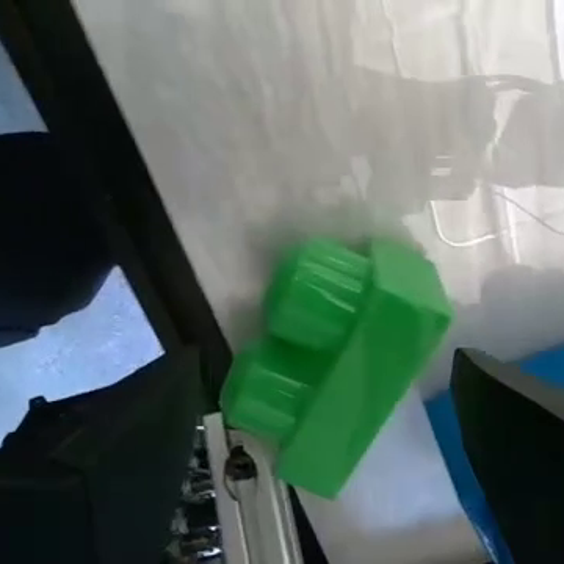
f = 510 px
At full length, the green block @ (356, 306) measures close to 0.062 metres.
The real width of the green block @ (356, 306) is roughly 0.039 metres.
